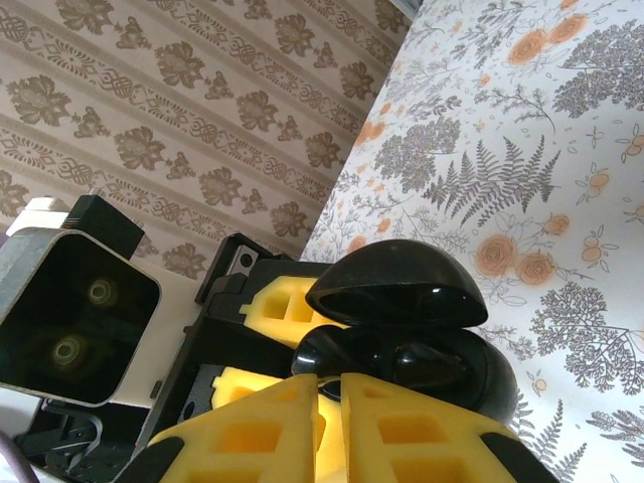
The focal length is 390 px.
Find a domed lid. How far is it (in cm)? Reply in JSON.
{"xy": [394, 282], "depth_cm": 9.1}
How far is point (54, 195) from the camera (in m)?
0.566
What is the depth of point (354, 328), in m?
0.108
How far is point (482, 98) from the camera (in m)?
0.447
